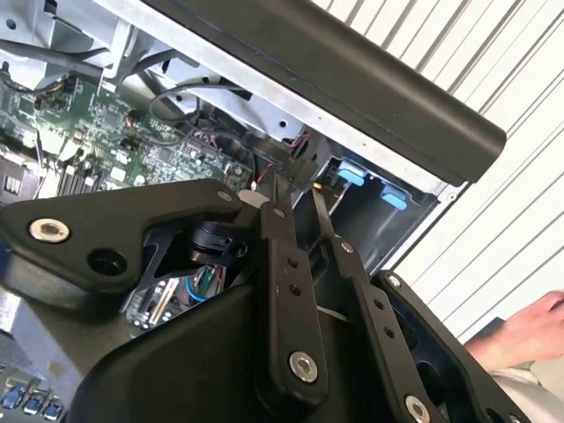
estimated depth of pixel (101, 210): 7.9 centimetres
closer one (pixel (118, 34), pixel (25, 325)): pixel (25, 325)
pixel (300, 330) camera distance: 7.3 centimetres
